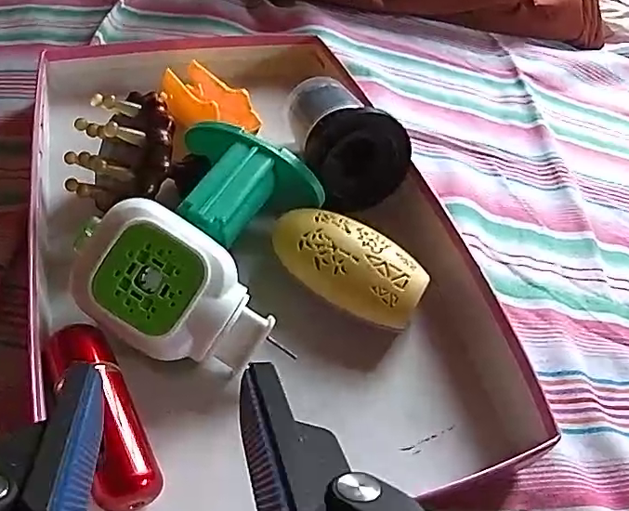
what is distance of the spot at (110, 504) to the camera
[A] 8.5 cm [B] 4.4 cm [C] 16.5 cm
C
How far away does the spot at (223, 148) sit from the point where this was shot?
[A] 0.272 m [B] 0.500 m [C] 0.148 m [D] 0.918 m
A
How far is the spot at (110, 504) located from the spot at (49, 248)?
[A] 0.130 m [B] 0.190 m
A
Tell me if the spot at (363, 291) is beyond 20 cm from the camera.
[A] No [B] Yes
B
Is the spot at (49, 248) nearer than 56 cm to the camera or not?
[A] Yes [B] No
A
